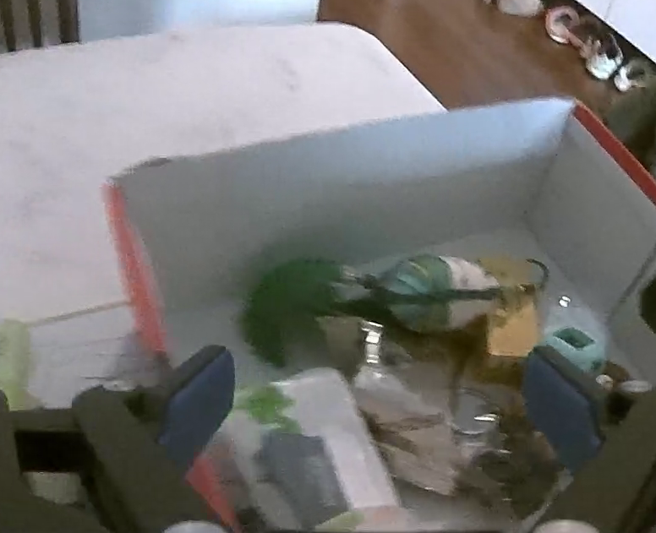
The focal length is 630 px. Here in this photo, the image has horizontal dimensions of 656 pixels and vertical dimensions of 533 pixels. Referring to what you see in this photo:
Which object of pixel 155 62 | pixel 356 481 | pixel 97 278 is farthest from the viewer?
pixel 155 62

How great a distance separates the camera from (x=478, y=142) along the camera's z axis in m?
0.358

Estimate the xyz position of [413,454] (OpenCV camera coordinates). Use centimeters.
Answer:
(4.0, 9.2, 29.6)

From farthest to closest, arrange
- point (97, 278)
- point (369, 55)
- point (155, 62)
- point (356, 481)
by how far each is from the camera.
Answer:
point (369, 55)
point (155, 62)
point (97, 278)
point (356, 481)

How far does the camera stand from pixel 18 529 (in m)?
0.060

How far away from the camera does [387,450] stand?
299mm

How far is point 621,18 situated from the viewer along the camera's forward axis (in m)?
1.918

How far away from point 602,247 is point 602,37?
206.1 cm

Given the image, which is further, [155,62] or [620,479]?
[155,62]

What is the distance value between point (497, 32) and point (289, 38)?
191.2 cm

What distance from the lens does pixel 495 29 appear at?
2.229 metres

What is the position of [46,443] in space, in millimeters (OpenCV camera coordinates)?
(-47, 30, 94)

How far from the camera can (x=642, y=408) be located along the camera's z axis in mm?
94

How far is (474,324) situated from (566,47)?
2231 millimetres

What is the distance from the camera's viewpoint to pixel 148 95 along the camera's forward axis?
486mm

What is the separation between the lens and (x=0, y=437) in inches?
3.27

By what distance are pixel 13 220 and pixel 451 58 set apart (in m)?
1.903

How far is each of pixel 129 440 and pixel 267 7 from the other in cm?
138.3

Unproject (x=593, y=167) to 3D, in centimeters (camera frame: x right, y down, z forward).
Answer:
(16.3, -5.9, 36.0)

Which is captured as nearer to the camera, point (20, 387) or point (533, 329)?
point (20, 387)

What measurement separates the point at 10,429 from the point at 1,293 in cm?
30.5

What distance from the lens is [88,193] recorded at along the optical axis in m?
0.411

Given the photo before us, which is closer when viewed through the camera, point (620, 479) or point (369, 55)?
point (620, 479)
